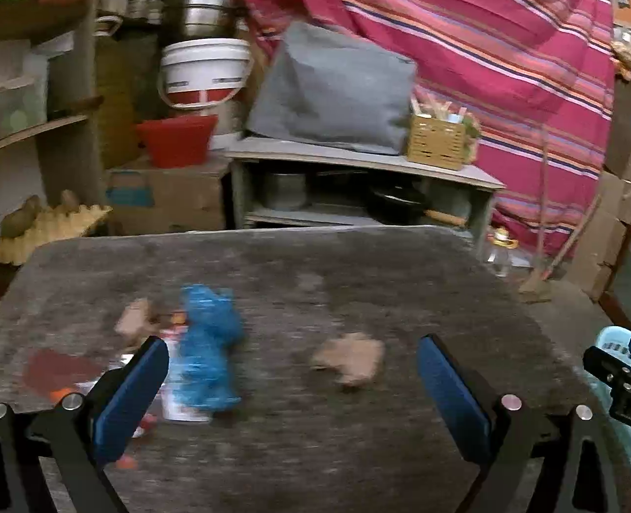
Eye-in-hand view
**is the surface at column 254, row 372 nearer to camera compared to the surface at column 95, row 179
Answer yes or no.**
yes

**Compare the depth of the surface at column 474, row 46 and the surface at column 487, row 417. Which is farther? Tell me briefly.**
Looks like the surface at column 474, row 46.

**what is distance of the surface at column 445, row 470 to the camera
(in inches) No need to be exact. Tell me briefly.**
Estimated at 7 inches.

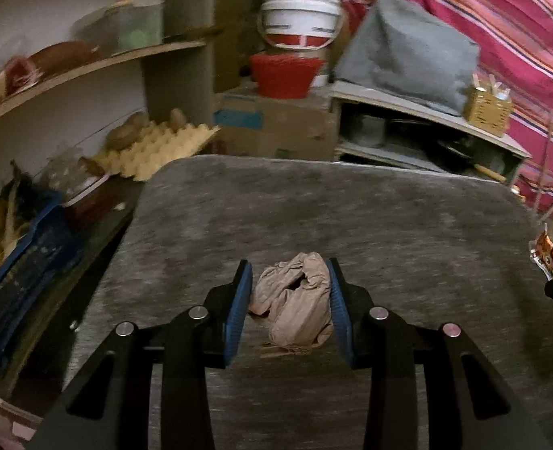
**is the surface at column 185, row 231 nearer to camera compared to the surface at column 483, row 195
Answer yes or no.**
yes

**Compare the depth of the surface at column 351, row 350 and the surface at column 105, row 82. Which is farther? Tell me briefly.**
Looks like the surface at column 105, row 82.

**what is distance of the surface at column 486, row 158 to the camera
(in inches) No need to be exact. Tell me briefly.**
Estimated at 26 inches.

